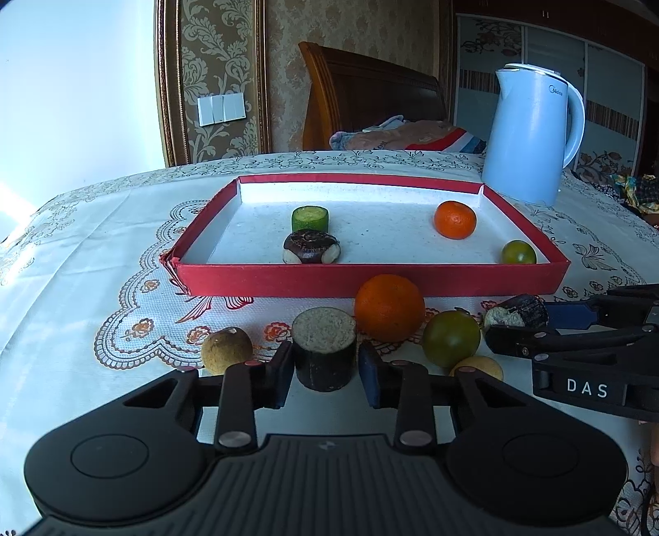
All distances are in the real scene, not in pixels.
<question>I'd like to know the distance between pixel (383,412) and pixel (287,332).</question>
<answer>Best guess: 8.0 cm.</answer>
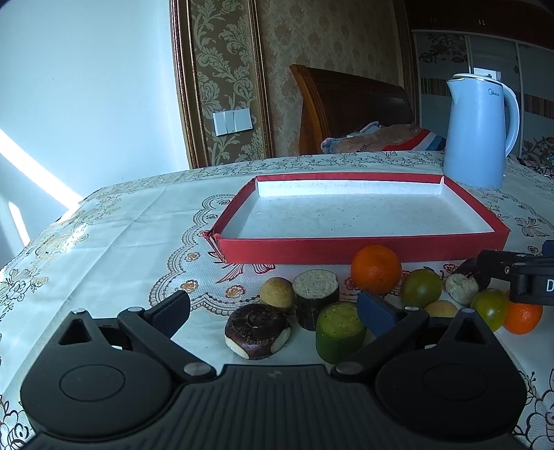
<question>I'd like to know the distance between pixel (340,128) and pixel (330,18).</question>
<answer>Best guess: 82.2 cm.</answer>
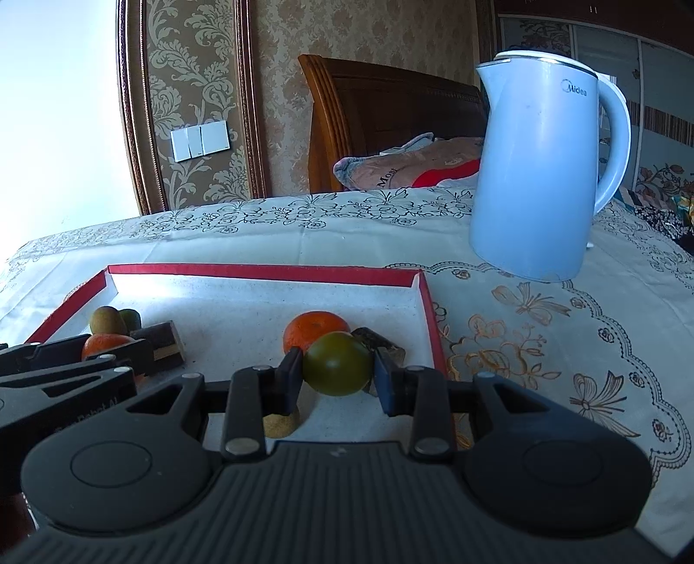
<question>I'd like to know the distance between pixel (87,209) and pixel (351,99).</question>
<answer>Best guess: 97.2 cm.</answer>
